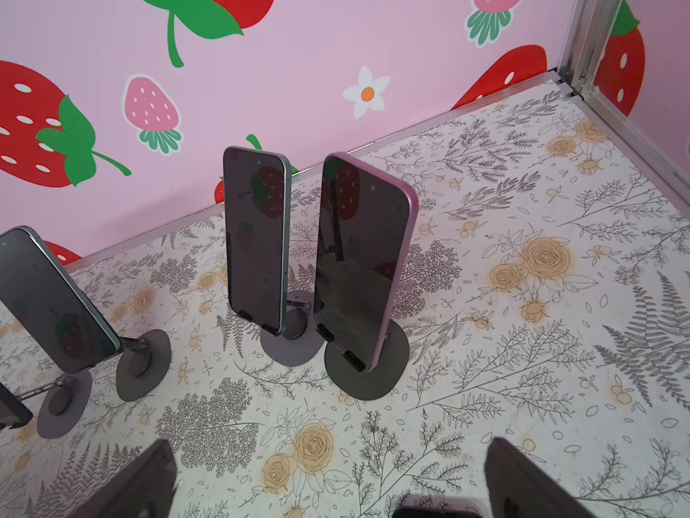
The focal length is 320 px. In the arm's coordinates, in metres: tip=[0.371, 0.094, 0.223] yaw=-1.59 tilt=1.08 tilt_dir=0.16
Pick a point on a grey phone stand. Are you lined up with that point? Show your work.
Grey phone stand: at (368, 386)
Spot straight below the gripper: (408, 485)
Offset right in the picture ≈ -0.026 m
Offset up in the picture ≈ 0.077 m
Picture right, in the arm's axes = (cos(yaw), sin(yaw)) = (cos(-1.59), sin(-1.59)) = (-0.019, -1.000)
Picture up, in the arm's axes = (-sin(yaw), cos(yaw)) = (1.000, -0.019)
Move = offset right × picture right + offset up × picture up = -0.026 × (-0.019, -1.000) + 0.077 × (1.000, -0.019) = (0.077, 0.025) m
New position = tip + move = (0.371, 0.094) + (0.077, 0.025) = (0.448, 0.119) m
Length of the move = √(0.077² + 0.025²) = 0.081 m
Lined up (within 0.02 m)? 0.081 ≥ 0.02, so no
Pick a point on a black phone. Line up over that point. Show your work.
Black phone: at (257, 172)
Spot straight below the gripper: (408, 485)
Offset right in the picture ≈ -0.070 m
Offset up in the picture ≈ 0.192 m
Picture right, in the arm's axes = (cos(yaw), sin(yaw)) = (cos(-1.59), sin(-1.59)) = (-0.019, -1.000)
Picture up, in the arm's axes = (-sin(yaw), cos(yaw)) = (1.000, -0.019)
Move = offset right × picture right + offset up × picture up = -0.070 × (-0.019, -1.000) + 0.192 × (1.000, -0.019) = (0.193, 0.066) m
New position = tip + move = (0.371, 0.094) + (0.193, 0.066) = (0.564, 0.160) m
Length of the move = √(0.193² + 0.066²) = 0.204 m
Lined up before the move (within 0.02 m)? 0.204 ≥ 0.02, so no
